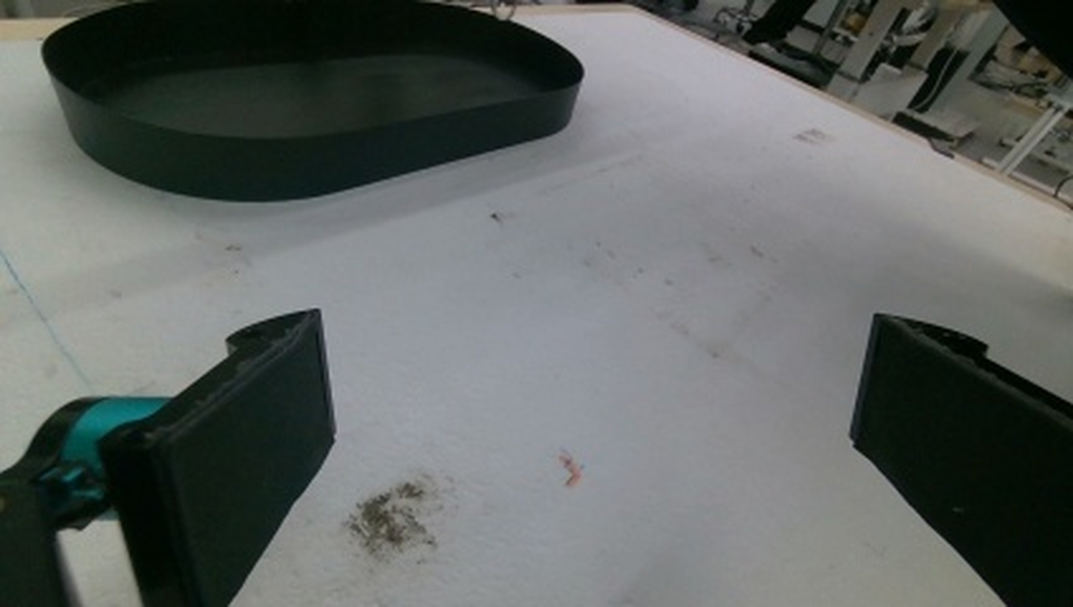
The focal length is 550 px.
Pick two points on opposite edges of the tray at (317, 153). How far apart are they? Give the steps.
True size: about 25.7 cm
Opposite edges: (59, 101), (575, 101)
Size in the image = 575 - 59 = 516 px
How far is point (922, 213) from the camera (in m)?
0.447
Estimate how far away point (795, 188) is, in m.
0.423
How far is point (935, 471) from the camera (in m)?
0.073
